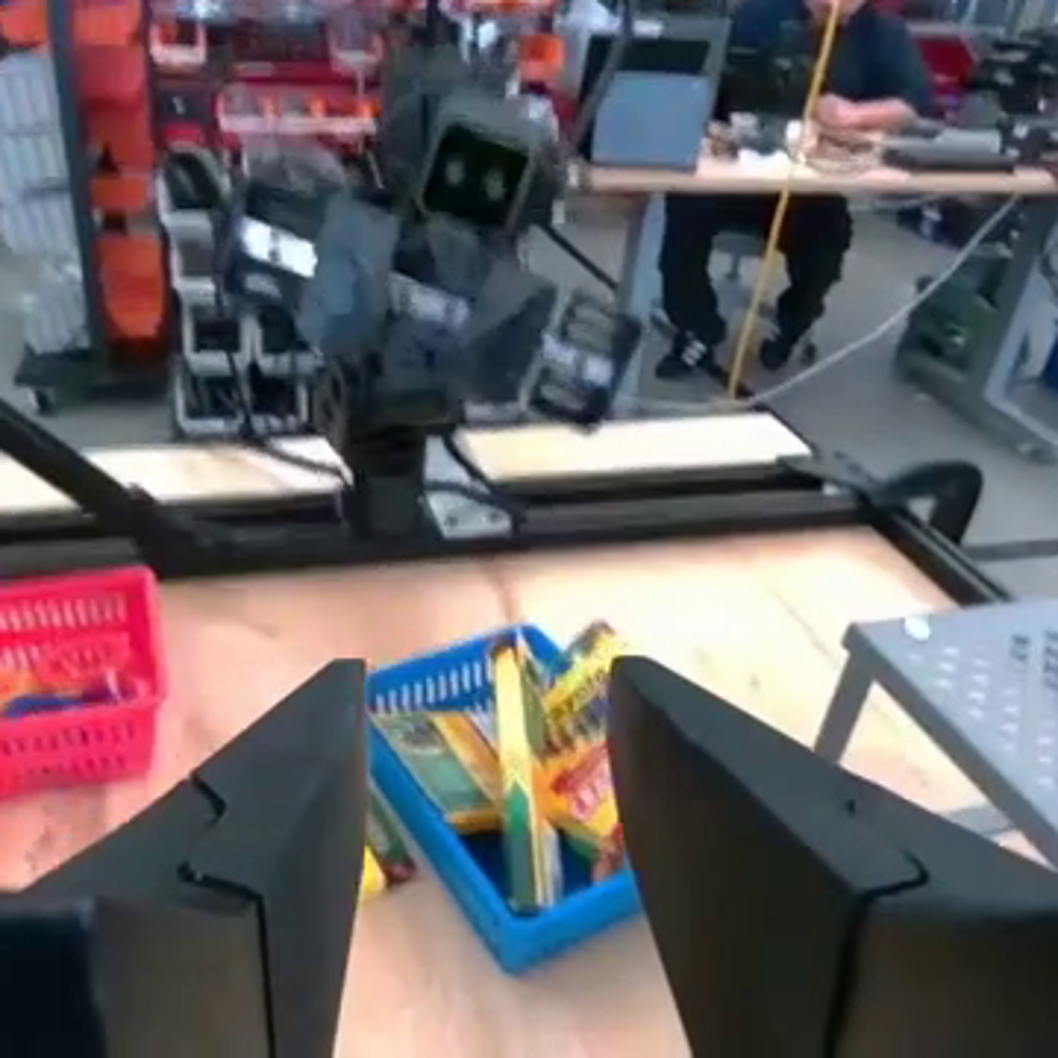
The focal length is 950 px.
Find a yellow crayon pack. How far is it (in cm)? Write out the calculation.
Position in the image: (536, 871)
Edges: (509, 642), (537, 908)
Apparent size = √((537 − 509)² + (908 − 642)²) = 267 px
Real size ≈ 10.8 cm
Distance from the camera = focal length × real size / apparent size = 950 × 10.8 / 267 = 38.4 cm
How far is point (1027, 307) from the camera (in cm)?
281.5
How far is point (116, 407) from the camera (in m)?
2.605
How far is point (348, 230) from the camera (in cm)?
39.9
